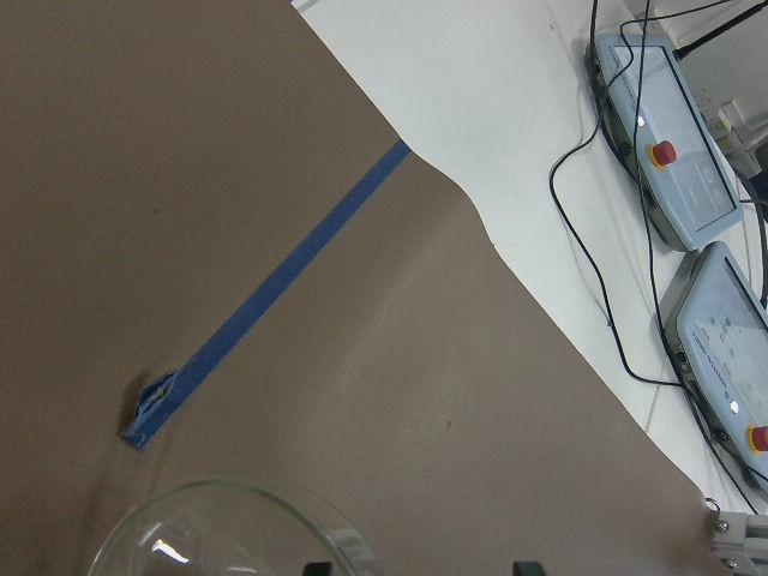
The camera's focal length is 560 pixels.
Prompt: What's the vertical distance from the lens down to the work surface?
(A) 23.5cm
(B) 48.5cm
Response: A

